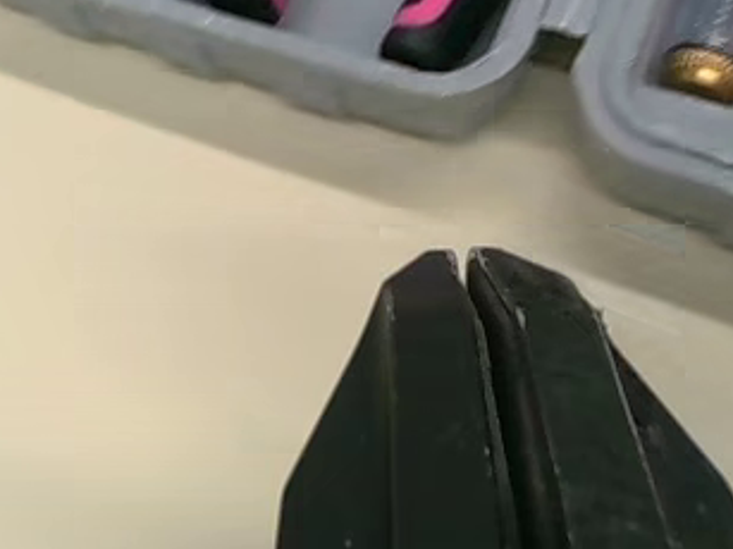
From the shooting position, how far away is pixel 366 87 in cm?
14.2

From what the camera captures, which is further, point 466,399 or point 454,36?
point 454,36

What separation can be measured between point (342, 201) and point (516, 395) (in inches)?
3.61

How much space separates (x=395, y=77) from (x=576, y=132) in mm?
34

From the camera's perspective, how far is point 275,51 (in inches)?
5.66

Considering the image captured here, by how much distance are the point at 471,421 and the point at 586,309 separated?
17mm

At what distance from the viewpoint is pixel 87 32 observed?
170 millimetres

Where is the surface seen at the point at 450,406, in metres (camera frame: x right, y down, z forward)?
(0.006, 0.009, 0.069)

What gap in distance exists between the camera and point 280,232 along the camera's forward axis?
0.515 ft

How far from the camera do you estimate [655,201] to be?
13.9 cm

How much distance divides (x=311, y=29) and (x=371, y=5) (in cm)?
1.1

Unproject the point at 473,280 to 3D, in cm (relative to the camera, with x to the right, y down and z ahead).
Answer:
(1.0, 0.0, 8.5)

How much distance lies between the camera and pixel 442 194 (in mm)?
155

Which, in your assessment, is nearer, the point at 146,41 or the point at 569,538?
the point at 569,538

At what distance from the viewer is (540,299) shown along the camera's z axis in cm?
7.8

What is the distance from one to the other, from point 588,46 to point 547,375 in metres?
0.08

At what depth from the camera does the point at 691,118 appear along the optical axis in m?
0.13

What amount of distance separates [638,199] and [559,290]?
67 millimetres

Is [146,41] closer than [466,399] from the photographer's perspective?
No

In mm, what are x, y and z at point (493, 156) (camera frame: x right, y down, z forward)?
(21, -20, 154)

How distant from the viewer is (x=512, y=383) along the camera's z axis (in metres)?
0.07
